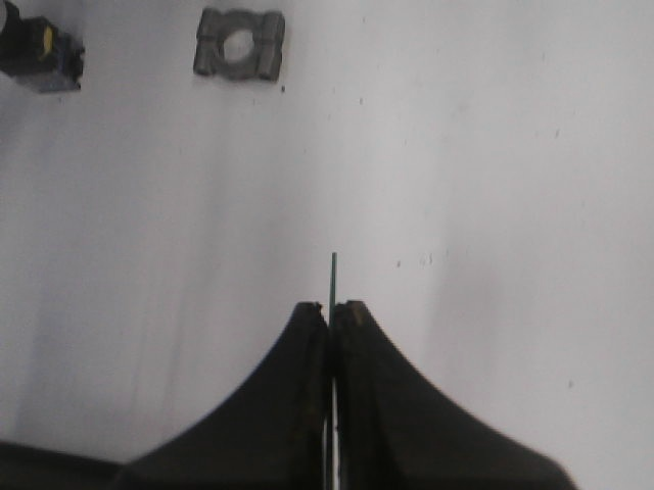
Work out how far the point at <198, 432> is from the camera's viewpoint. Use cm.
6.6 centimeters
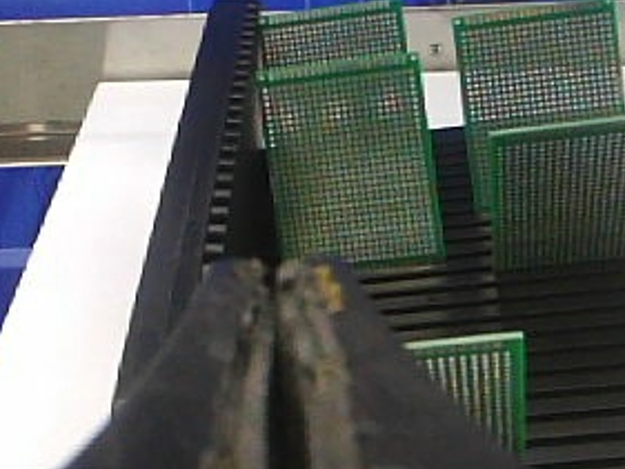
Work out how far the point at <521, 94> is from the camera's viewpoint. Use cm.
41.3 centimeters
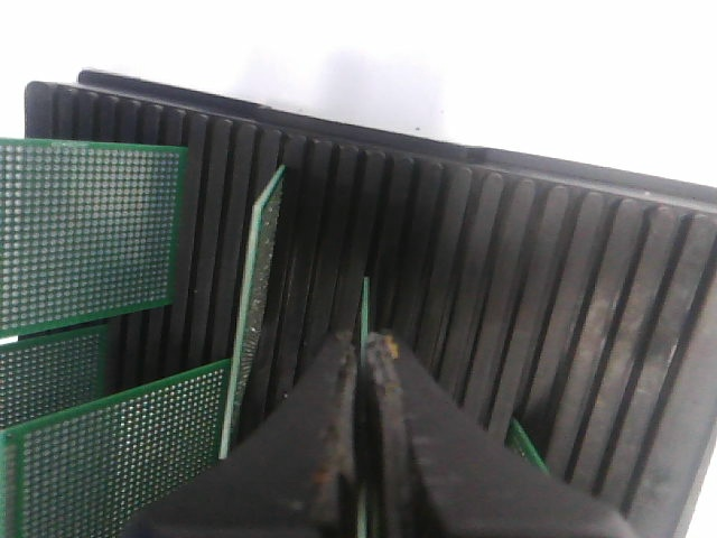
Work out how far the point at <33, 430> is from the camera's viewpoint. Use cm.
15.4 centimeters
